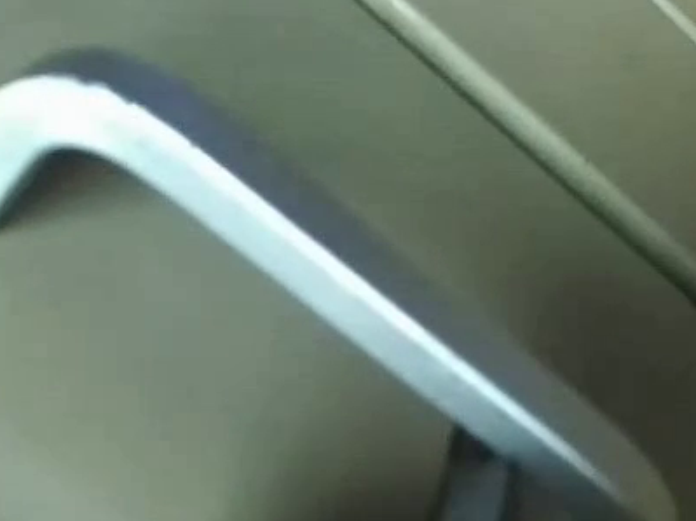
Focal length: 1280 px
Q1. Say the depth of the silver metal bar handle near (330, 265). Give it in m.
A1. 0.135 metres or so.

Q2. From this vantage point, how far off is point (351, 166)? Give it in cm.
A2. Around 20.0 centimetres.

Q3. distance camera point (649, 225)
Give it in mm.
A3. Point (649, 225) sits about 237 millimetres away.

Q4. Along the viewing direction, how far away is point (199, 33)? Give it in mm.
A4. Looks like 199 millimetres.

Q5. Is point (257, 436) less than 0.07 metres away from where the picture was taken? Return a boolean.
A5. False

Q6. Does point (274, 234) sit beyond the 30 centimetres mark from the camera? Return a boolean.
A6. False

